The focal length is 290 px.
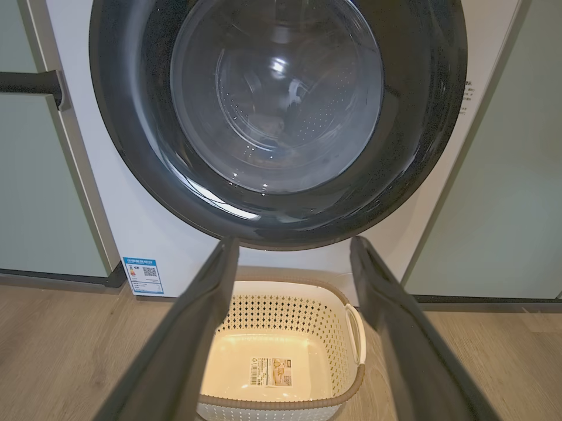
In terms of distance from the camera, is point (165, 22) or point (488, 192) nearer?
point (165, 22)

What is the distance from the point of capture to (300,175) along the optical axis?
461 mm

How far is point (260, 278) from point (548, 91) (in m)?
0.55

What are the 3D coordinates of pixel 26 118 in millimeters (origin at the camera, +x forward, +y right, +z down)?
(425, -378, -137)

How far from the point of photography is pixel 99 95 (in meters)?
0.35

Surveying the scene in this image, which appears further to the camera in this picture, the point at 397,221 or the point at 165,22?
the point at 397,221

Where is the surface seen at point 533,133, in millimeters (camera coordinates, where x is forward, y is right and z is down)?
(404, 386, -118)

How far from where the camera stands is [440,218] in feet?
1.65

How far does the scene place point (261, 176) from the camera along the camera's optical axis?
1.552ft

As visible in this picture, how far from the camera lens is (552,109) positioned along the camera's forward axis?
0.38 metres

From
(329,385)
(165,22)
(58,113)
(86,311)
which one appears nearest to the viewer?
(165,22)

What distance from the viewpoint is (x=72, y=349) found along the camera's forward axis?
0.59m

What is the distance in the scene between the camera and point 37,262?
611mm

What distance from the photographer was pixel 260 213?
0.48 m

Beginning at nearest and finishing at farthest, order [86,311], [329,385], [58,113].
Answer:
[58,113]
[329,385]
[86,311]

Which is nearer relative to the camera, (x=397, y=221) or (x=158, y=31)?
(x=158, y=31)

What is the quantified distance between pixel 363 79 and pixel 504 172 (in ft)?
0.95

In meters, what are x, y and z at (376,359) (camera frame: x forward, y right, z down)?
(0.586, 0.197, 0.310)

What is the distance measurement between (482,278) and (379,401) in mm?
337

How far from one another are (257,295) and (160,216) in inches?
9.44

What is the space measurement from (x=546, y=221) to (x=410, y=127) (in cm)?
37.7

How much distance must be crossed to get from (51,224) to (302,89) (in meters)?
0.52

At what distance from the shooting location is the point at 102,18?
31.9cm
